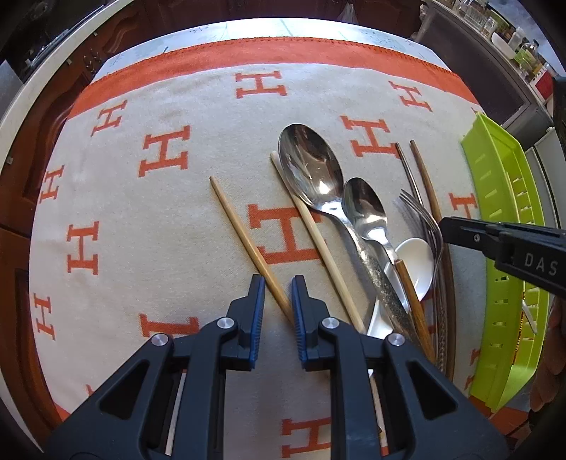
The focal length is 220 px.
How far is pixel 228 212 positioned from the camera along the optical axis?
14.2 cm

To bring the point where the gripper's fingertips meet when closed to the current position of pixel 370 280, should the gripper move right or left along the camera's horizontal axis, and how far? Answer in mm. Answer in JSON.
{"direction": "right", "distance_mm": 60}

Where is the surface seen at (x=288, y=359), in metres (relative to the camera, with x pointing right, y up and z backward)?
(0.007, -0.085, -0.116)

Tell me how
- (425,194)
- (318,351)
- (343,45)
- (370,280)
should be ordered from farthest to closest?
(343,45) > (425,194) > (370,280) > (318,351)

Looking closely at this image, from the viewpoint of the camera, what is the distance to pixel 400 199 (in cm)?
14.8

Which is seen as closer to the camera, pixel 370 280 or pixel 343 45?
pixel 370 280

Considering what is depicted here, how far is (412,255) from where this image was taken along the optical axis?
0.13 meters

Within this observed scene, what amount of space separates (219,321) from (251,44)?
295 mm

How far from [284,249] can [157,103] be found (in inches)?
7.47

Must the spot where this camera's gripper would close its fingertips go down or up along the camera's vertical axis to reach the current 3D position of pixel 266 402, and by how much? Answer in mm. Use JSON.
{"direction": "down", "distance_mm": 82}

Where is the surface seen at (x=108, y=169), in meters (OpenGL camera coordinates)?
(-0.155, 0.048, -0.151)

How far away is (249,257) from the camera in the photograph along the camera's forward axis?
0.13m

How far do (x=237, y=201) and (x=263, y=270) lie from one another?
49mm

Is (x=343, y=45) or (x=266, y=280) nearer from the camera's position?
(x=266, y=280)

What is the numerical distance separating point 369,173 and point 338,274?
0.08 metres

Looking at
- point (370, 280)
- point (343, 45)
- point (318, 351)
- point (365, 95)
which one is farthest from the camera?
point (343, 45)

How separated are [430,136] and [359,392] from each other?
230 millimetres

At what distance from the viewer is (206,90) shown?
0.580ft

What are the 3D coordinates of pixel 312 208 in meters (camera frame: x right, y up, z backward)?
(0.023, 0.009, -0.144)

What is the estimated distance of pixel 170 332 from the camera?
118mm

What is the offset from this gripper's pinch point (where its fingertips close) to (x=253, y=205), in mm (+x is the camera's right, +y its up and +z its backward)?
(-15, 46, -13)

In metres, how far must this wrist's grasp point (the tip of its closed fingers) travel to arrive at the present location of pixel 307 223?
0.04

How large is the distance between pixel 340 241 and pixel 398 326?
6.9cm

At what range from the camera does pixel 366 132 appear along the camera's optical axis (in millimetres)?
165

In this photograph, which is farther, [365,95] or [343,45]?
[343,45]

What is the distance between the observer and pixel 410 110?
18.0cm

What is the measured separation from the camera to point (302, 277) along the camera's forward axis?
0.12 metres
